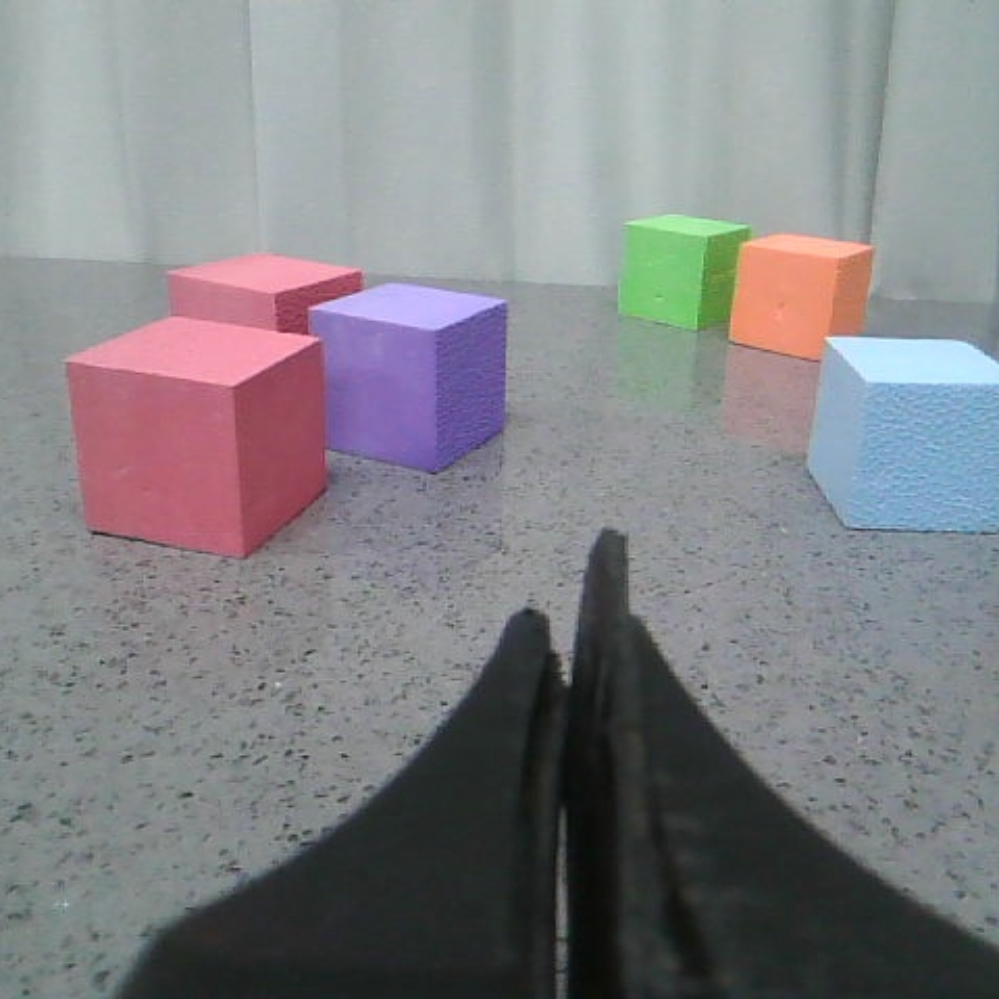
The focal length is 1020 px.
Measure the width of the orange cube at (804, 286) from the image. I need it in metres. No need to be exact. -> 0.08 m.
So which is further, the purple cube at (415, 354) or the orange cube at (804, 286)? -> The orange cube.
